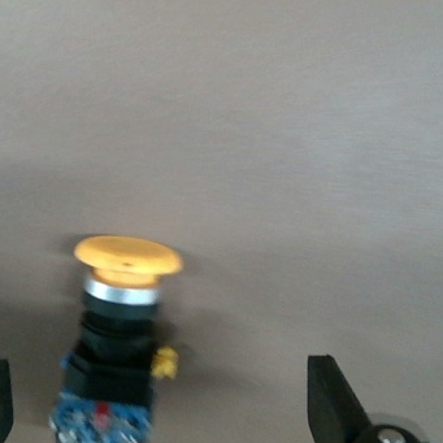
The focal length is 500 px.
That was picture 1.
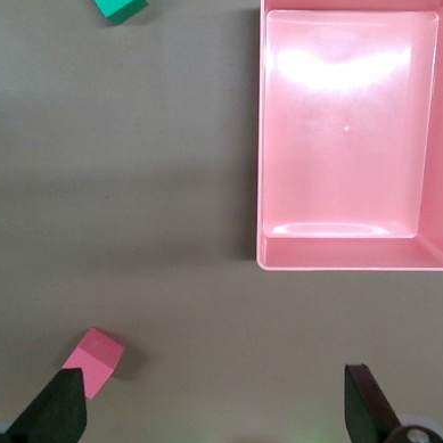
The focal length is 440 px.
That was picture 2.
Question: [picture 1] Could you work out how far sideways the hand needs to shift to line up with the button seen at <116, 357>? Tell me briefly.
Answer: 0.018 meters to the left, roughly.

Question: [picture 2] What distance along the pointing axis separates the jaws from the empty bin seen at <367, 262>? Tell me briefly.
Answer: 0.383 meters forward.

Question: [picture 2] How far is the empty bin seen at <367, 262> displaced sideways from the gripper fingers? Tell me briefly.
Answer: Probably 0.169 meters to the right.

